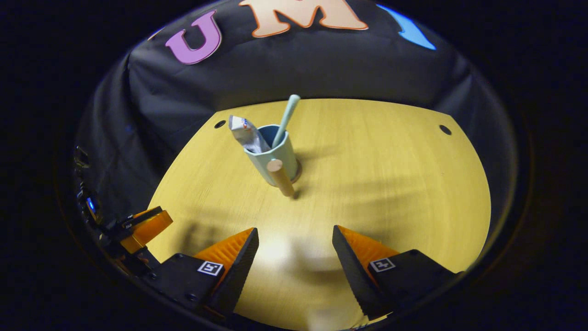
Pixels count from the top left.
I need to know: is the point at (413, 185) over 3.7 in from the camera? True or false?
true
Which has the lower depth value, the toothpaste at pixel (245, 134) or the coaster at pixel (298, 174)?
Comparing how far the toothpaste at pixel (245, 134) and the coaster at pixel (298, 174) are from the camera, the nearer is the toothpaste.
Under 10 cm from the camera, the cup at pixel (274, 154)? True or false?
false
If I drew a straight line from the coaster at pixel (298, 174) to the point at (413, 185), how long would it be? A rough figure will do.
The actual distance between the coaster at pixel (298, 174) and the point at (413, 185) is close to 24 cm.
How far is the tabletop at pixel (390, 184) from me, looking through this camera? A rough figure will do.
The z-distance from the camera to the tabletop at pixel (390, 184) is 23 cm.
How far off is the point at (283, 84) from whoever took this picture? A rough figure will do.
The estimated depth of the point at (283, 84) from the camera is 45 cm.
